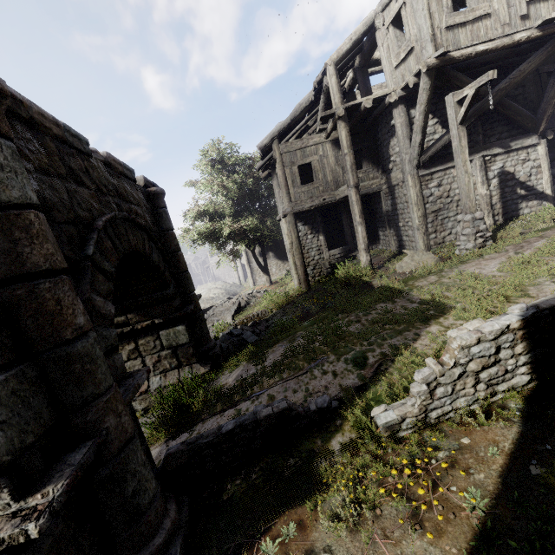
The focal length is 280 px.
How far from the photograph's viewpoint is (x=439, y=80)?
8.77 m

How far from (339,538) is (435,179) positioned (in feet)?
38.0

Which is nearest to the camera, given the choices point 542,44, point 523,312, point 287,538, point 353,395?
point 287,538

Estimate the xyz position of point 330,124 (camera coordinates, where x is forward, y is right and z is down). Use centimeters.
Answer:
(1130, 217, -623)

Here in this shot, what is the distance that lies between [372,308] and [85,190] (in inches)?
254

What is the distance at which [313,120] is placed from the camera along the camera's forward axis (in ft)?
48.4

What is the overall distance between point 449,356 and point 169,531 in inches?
147

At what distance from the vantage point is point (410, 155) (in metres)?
10.4

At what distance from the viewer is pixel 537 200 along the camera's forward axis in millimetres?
10766

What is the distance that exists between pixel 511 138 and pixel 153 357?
1454 centimetres

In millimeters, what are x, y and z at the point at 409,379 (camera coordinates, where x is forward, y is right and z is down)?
(3992, 1903, 1466)

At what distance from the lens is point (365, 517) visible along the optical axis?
9.29 feet

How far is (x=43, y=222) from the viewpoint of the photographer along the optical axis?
8.67 feet

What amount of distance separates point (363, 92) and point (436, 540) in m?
15.0

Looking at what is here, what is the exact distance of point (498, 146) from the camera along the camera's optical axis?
34.3 feet

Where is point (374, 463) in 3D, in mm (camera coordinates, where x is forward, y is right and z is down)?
(3246, 1131, 2176)

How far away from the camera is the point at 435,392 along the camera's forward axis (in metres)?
3.35

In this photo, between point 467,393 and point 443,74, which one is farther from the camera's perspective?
point 443,74

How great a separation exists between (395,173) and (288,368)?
970cm

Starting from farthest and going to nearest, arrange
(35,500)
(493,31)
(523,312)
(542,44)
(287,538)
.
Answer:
(542,44)
(493,31)
(523,312)
(287,538)
(35,500)

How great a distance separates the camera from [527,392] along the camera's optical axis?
3371 millimetres

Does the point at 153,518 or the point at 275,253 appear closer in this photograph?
the point at 153,518

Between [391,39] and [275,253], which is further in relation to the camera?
[275,253]
